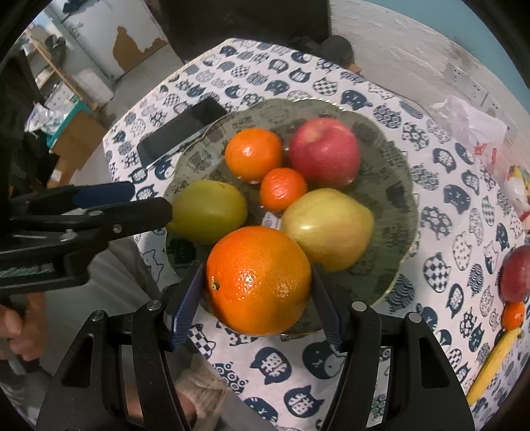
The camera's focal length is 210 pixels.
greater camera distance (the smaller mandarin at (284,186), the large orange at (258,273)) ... smaller mandarin
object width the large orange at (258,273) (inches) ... 2.1
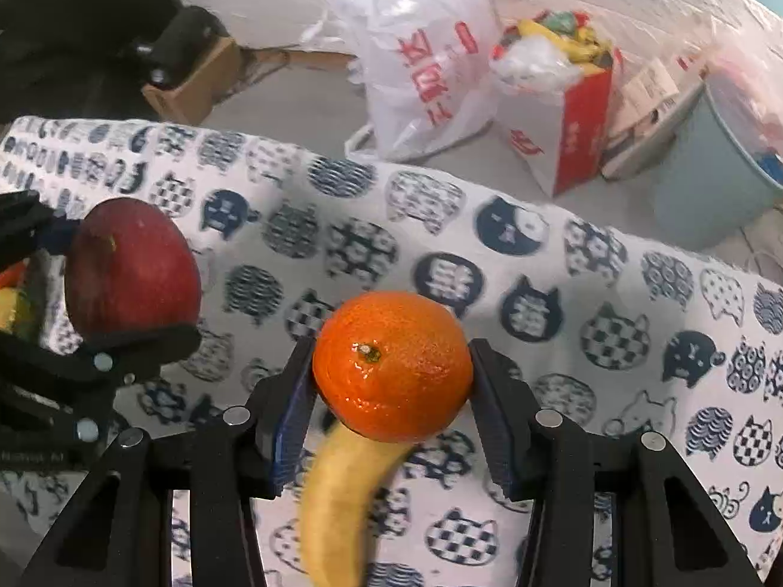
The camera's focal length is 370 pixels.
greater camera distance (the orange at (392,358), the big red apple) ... big red apple
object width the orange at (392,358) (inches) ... 1.7
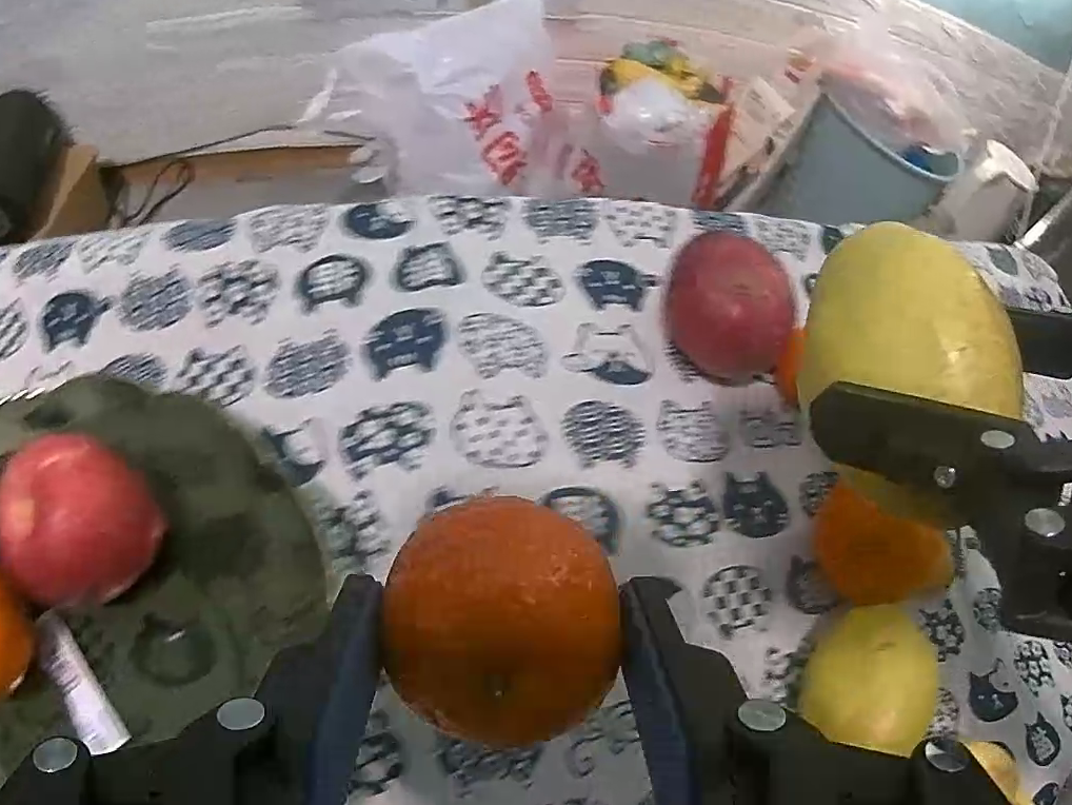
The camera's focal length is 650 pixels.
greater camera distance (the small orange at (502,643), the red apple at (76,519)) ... red apple
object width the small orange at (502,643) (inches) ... 1.6
